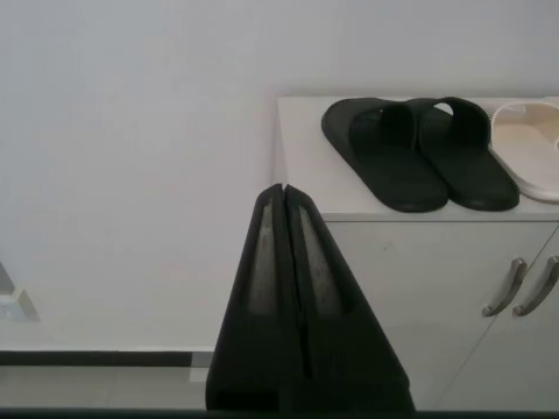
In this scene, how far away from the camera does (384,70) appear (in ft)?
1.561

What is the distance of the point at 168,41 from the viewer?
423 millimetres

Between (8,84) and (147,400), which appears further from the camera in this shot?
(147,400)

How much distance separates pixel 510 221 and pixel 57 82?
19.56 inches

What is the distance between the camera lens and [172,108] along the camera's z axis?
47.0cm

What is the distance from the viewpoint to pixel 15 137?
1.532 ft

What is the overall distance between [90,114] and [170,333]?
480 mm

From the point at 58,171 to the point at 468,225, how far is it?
504 millimetres

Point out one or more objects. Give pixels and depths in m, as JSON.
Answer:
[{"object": "handles", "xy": [512, 289], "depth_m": 0.350}, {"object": "black slippers", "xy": [419, 149], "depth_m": 0.349}]

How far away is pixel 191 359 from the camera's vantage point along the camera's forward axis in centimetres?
80.3

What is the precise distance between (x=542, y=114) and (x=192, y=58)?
14.98 inches

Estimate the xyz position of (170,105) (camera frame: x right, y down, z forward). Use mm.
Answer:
(-139, -131, 466)

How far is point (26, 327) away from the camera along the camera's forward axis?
0.706 m

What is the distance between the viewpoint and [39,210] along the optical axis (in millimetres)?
538

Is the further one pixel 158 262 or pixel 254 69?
pixel 158 262

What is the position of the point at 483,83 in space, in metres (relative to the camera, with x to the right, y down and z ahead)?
(0.262, -0.163, 0.502)

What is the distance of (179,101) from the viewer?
466 mm

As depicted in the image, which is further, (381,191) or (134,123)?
(134,123)
